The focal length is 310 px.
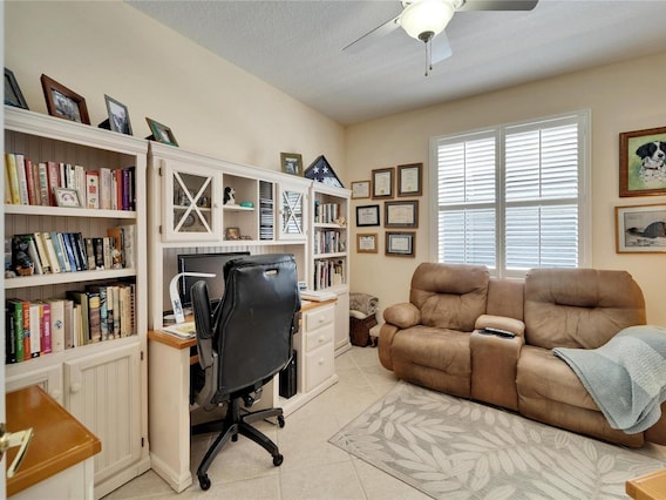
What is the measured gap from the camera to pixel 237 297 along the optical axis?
5.05 ft

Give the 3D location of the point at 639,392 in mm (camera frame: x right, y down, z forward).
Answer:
(1741, 809, 1744)

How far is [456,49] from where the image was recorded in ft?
7.98

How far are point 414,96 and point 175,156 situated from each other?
252cm

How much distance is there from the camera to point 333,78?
9.49 feet

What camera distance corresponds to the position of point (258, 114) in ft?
9.63

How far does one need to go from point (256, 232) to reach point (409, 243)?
192cm

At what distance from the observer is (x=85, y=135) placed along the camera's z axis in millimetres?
1522

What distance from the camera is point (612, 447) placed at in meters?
1.88

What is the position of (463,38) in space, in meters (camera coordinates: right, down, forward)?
(0.96, -1.55, 2.27)

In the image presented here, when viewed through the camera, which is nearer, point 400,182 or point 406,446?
point 406,446

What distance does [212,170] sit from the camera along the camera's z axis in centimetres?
210

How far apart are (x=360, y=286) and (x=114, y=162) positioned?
293cm

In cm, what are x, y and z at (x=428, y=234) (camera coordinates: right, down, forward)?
(110, -18, 357)

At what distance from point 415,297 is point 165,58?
113 inches

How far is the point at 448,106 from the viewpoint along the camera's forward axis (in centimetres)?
343

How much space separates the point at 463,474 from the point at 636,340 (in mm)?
1369

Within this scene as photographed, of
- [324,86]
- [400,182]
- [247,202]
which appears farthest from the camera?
[400,182]

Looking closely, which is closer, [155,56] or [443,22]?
[443,22]

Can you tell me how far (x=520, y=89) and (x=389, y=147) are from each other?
4.66 ft

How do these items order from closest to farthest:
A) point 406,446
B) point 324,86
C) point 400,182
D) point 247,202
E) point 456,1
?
point 456,1 < point 406,446 < point 247,202 < point 324,86 < point 400,182

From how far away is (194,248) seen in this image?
91.2 inches

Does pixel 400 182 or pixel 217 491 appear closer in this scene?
pixel 217 491
